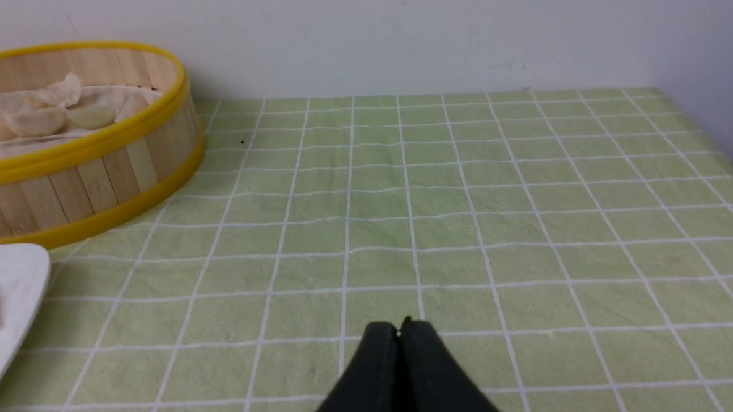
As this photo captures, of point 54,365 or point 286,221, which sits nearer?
point 54,365

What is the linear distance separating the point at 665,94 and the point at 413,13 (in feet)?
0.944

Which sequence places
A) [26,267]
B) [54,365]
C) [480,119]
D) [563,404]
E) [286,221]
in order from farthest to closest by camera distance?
[480,119] → [286,221] → [26,267] → [54,365] → [563,404]

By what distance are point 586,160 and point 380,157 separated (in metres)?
0.173

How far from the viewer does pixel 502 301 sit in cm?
33.2

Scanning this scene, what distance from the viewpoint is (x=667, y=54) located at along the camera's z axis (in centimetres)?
58.4

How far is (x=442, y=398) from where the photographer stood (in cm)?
8.3

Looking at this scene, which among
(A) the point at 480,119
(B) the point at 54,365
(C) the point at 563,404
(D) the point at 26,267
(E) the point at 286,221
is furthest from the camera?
(A) the point at 480,119

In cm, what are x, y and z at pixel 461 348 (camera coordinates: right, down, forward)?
(5.2, 7.8, 30.4)

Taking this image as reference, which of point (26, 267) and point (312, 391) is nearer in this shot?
point (312, 391)

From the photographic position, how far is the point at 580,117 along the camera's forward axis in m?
0.537

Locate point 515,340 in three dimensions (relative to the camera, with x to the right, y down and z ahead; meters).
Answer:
(0.082, 0.074, 0.306)

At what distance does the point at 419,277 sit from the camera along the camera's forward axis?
0.353 metres

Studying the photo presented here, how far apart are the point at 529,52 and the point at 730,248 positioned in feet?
0.983

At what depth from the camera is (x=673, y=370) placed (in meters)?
0.282

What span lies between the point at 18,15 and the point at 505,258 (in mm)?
529

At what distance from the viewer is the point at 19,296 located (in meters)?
0.347

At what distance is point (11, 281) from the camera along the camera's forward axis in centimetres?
35.7

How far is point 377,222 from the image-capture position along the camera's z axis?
406mm

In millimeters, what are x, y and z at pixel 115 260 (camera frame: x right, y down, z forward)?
(-171, 37, 387)

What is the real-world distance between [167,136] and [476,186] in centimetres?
24.4

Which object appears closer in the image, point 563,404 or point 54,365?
point 563,404

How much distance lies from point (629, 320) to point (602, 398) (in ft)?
0.199
